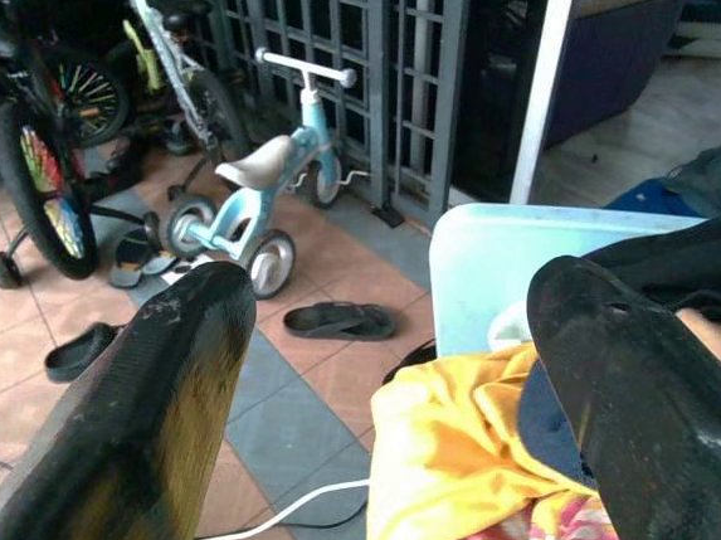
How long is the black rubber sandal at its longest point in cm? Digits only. 25.0
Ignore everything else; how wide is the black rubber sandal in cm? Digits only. 7.9
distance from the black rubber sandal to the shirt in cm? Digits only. 83.5
